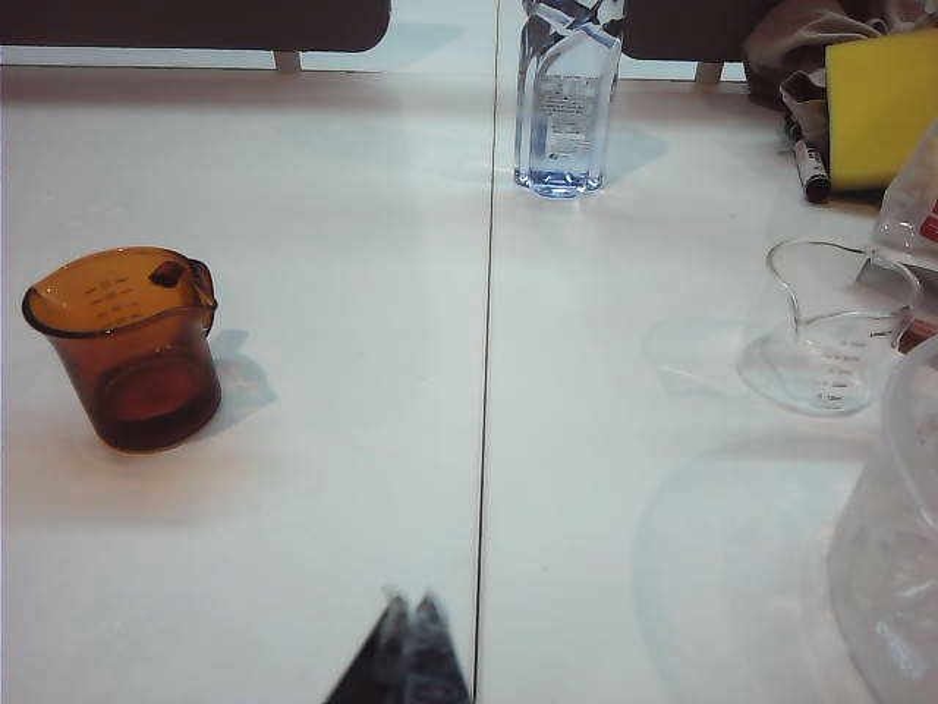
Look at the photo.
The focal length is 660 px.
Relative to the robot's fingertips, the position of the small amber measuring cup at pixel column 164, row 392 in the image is higher.
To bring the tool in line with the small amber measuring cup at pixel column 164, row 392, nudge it left.
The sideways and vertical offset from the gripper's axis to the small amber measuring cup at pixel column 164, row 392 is 0.113 metres left and 0.065 metres down.
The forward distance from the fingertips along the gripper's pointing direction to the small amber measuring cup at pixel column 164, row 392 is 0.143 metres.
